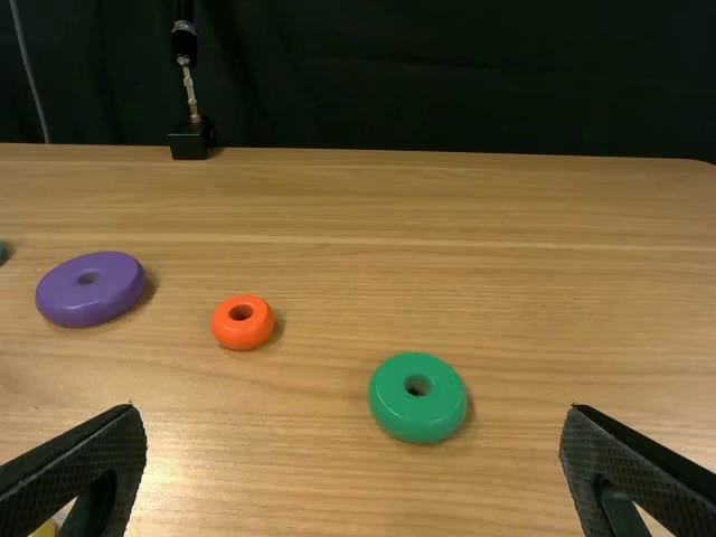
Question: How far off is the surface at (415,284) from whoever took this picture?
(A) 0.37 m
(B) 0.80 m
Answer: A

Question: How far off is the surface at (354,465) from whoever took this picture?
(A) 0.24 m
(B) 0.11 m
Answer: A

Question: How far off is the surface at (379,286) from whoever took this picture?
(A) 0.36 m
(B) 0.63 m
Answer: A

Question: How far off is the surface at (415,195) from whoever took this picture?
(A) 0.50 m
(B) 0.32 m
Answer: A

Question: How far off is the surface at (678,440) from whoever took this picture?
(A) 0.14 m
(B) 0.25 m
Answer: B

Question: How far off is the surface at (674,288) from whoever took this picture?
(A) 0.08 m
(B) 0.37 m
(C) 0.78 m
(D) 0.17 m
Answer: B

